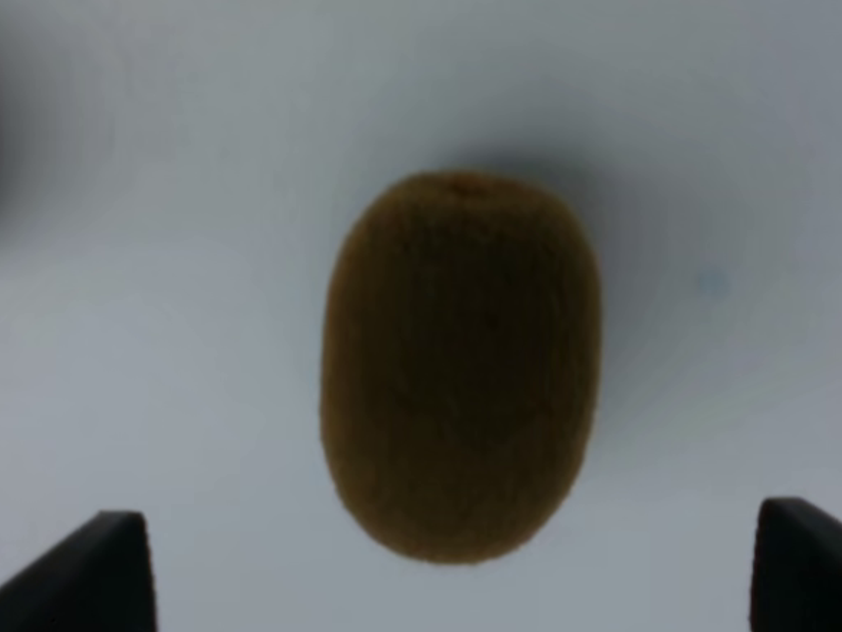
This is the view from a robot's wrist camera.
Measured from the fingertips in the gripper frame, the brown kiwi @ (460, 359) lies 0 cm to the right, 1 cm up and 4 cm forward.
